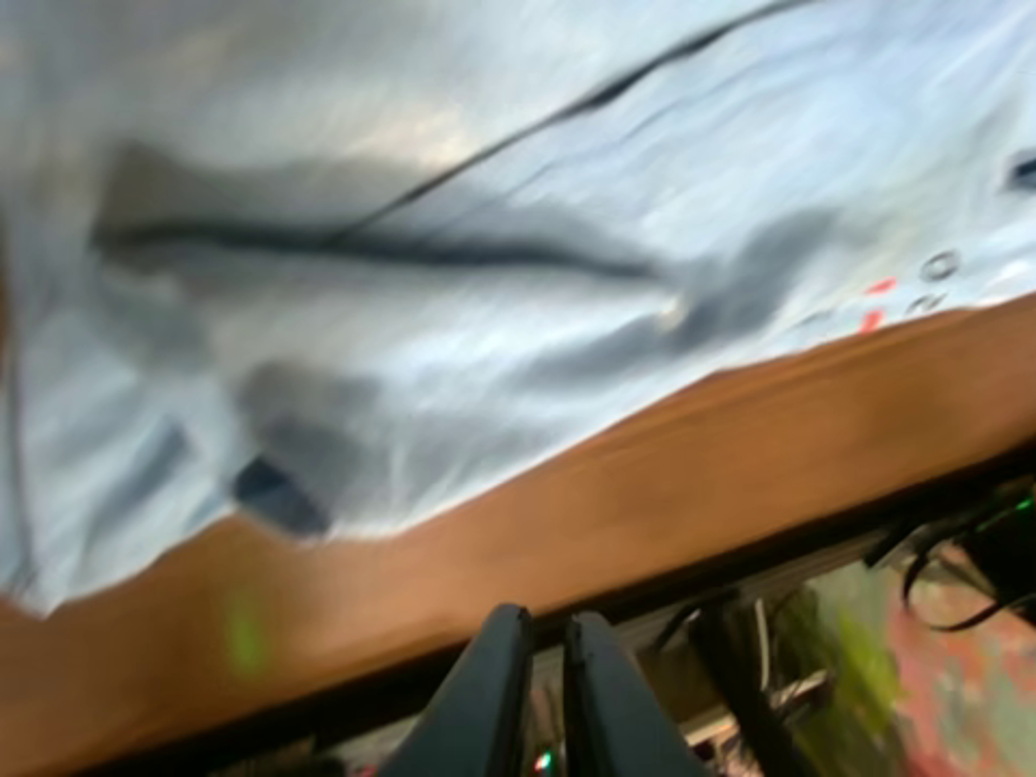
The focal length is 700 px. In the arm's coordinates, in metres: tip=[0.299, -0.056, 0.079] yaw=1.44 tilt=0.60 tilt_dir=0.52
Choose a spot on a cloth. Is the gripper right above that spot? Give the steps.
Cloth: pixel (404, 227)
Going straight down, the gripper lands at: (396, 261)
Offset right in the image ≈ 0.004 m
Offset up in the image ≈ 0.001 m
Image right, in the arm's axes = (cos(yaw), sin(yaw)) = (cos(1.44), sin(1.44)) = (0.130, 0.991)
Image up, in the arm's axes = (-sin(yaw), cos(yaw)) = (-0.991, 0.130)
Move = offset right · image right + offset up · image up = 0.004 · (0.130, 0.991) + 0.001 · (-0.991, 0.130) = (0.000, 0.004) m
Goal = tip + move = (0.299, -0.056) + (0.000, 0.004) = (0.299, -0.052) m
Distance to move = √(0.000² + 0.004²) = 0.004 m
Lined up (within 0.02 m)? 0.004 < 0.02, so yes
